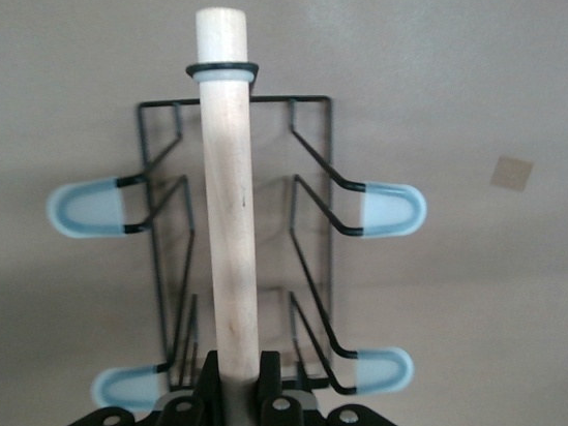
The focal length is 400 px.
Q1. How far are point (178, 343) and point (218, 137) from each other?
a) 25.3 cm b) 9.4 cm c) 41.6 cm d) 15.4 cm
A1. a

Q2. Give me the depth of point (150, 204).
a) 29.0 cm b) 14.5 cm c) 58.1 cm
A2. a

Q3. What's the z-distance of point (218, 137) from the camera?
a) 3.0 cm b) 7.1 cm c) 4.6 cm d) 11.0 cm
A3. d

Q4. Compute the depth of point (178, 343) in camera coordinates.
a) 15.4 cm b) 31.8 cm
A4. b

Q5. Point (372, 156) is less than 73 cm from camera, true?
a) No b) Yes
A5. b

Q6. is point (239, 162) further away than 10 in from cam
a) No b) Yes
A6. a

